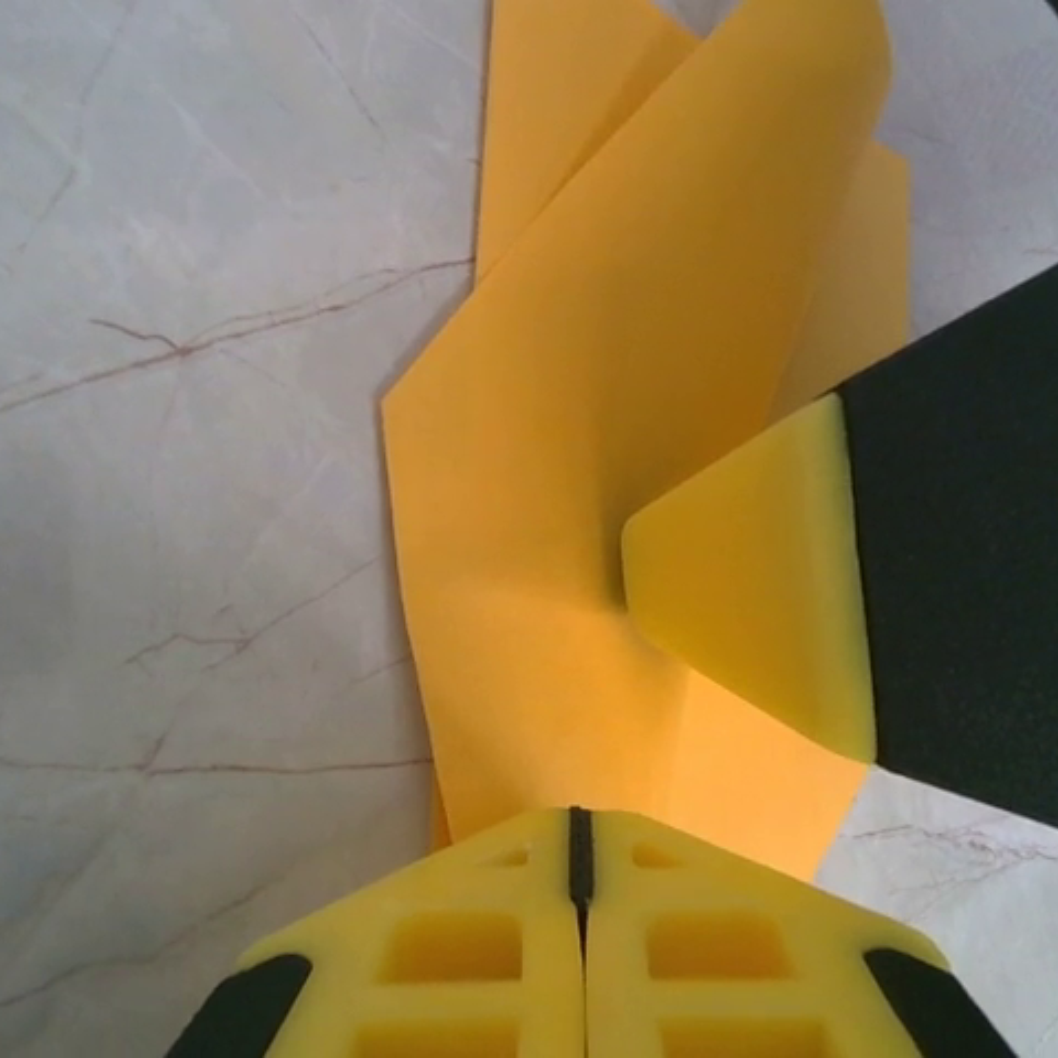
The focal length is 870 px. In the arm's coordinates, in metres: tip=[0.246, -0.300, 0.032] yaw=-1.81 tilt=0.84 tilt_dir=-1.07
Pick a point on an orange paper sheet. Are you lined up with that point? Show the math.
Orange paper sheet: pixel (673, 181)
Where the gripper would land if it went straight down: (509, 833)
Offset right in the image ≈ 0.026 m
Offset up in the image ≈ 0.087 m
Image right, in the arm's axes = (cos(yaw), sin(yaw)) = (cos(-1.81), sin(-1.81)) = (-0.237, -0.972)
Image up, in the arm's axes = (-sin(yaw), cos(yaw)) = (0.972, -0.237)
Move = offset right × image right + offset up × image up = 0.026 × (-0.237, -0.972) + 0.087 × (0.972, -0.237) = (0.078, -0.046) m
Goal = tip + move = (0.246, -0.300) + (0.078, -0.046) = (0.324, -0.346) m
Length of the move = √(0.078² + (-0.046)²) = 0.091 m
Lined up (within 0.02 m)? 0.091 ≥ 0.02, so no
